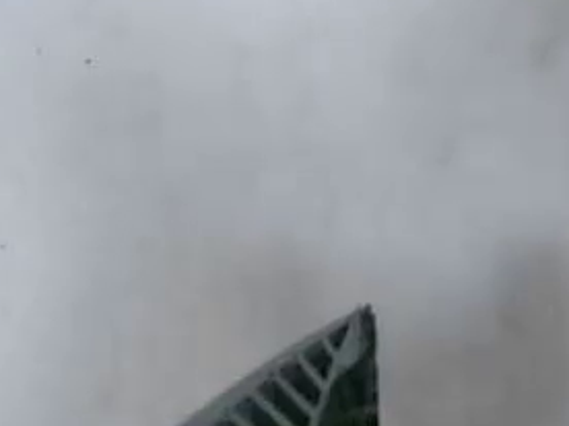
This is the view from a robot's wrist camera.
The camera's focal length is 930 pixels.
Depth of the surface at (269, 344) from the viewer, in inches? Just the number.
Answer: 6.2
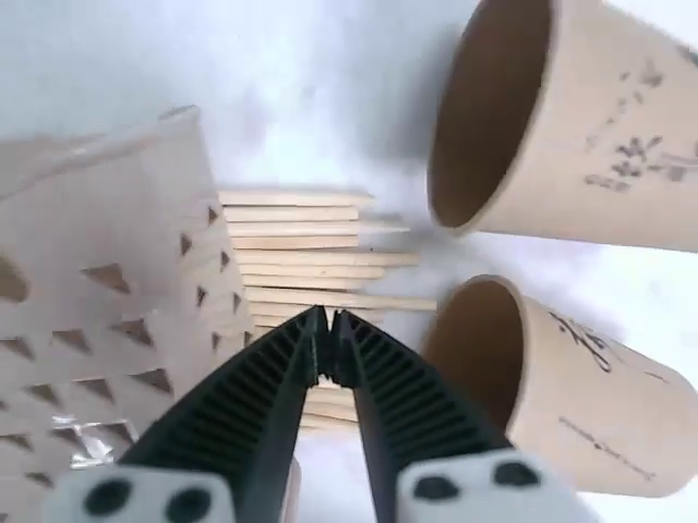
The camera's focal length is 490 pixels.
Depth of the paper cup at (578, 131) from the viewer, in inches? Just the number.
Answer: 4.3
